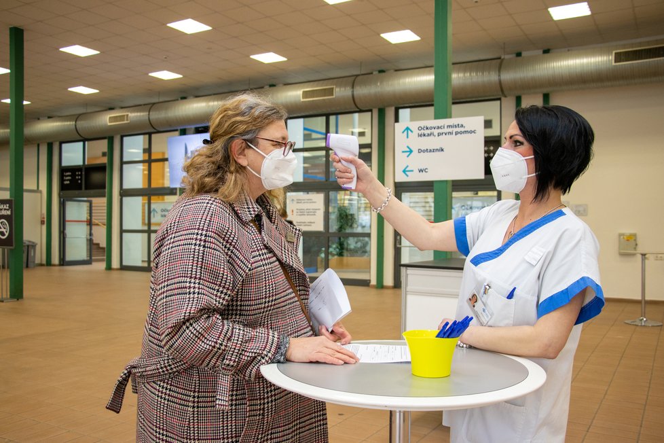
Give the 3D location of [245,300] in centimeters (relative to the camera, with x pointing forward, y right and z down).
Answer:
(137, -21, 20)

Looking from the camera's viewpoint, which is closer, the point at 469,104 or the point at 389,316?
the point at 389,316

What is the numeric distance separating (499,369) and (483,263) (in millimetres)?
353

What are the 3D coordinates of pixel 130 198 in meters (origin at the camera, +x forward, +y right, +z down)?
(14.88, -5.46, -0.61)

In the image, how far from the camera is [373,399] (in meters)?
1.06

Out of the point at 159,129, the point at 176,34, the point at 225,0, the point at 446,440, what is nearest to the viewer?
the point at 446,440

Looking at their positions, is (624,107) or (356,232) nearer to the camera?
(624,107)

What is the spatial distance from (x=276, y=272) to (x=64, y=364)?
4.34m

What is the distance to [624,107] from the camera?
8.83 meters

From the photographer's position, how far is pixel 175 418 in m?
1.38

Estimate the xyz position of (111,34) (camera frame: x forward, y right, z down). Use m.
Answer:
(8.62, -3.45, -2.92)

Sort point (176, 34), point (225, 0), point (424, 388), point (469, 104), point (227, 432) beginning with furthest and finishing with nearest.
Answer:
point (469, 104)
point (176, 34)
point (225, 0)
point (227, 432)
point (424, 388)

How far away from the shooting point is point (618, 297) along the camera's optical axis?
8.98 metres

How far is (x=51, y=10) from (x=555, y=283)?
827 cm

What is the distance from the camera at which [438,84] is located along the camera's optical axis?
5094mm

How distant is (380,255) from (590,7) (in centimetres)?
557

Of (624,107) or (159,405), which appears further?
(624,107)

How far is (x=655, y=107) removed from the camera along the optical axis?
8.61 metres

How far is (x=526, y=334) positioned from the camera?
1435 mm

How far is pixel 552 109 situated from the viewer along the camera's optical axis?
1.54 metres

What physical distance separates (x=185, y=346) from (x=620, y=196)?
9166mm

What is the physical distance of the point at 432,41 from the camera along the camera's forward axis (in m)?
8.80

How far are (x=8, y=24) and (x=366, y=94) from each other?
5.66m
